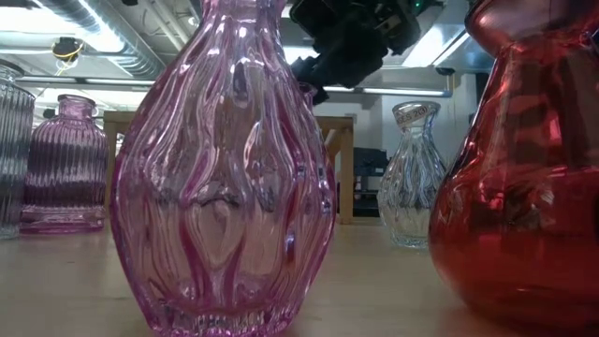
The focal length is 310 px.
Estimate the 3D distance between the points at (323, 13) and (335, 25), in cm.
4.3
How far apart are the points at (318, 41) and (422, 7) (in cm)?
16.8
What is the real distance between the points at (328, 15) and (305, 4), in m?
0.027
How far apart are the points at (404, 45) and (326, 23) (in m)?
0.103
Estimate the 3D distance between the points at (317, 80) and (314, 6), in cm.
10.6
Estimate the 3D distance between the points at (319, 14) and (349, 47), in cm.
6.4
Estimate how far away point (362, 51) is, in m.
0.302
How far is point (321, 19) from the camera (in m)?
0.341
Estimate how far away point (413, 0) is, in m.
0.380
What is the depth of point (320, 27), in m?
0.351
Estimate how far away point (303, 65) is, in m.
0.352
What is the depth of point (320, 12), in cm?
33.5
